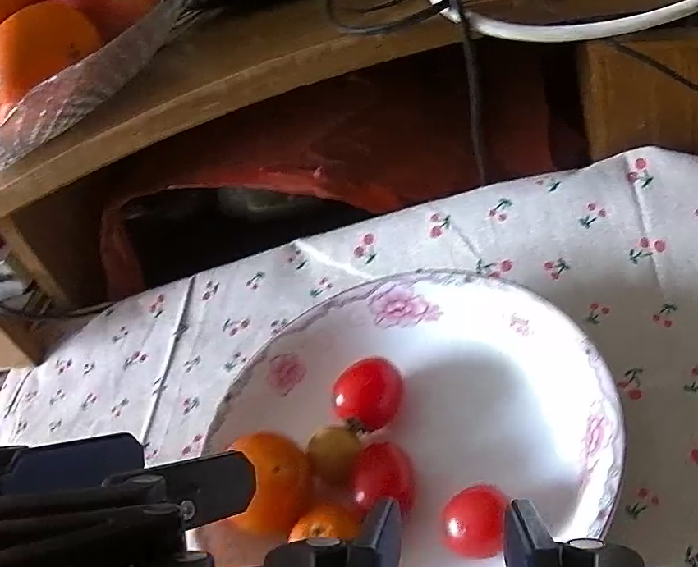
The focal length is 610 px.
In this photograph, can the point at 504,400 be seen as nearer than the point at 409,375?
Yes

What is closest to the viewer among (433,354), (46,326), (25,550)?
(25,550)

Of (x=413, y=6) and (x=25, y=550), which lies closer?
(x=25, y=550)

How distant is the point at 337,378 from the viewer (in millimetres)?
294

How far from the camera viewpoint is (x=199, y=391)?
0.344m

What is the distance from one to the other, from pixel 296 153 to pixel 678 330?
26.2cm

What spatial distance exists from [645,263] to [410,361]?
4.93 inches

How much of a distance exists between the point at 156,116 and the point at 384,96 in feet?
0.549

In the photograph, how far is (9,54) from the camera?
11.56 inches

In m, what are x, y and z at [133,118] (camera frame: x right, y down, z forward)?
(-0.121, -0.094, 0.319)

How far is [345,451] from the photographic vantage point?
9.72 inches

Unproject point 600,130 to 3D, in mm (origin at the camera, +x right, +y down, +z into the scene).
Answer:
(132, -86, 305)

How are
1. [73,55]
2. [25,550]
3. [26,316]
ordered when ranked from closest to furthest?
[25,550] < [73,55] < [26,316]

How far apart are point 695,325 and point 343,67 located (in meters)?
0.210

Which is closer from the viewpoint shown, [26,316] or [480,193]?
[480,193]

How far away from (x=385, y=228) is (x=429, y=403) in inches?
4.76

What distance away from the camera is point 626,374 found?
0.246 m

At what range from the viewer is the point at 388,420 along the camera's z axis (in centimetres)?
25.9

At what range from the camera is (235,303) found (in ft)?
1.252

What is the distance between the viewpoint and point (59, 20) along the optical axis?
0.307 meters

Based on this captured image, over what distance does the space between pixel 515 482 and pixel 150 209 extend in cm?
34.2

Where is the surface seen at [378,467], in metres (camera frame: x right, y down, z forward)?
(0.011, 0.072, 0.233)

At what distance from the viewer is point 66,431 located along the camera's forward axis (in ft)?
1.203
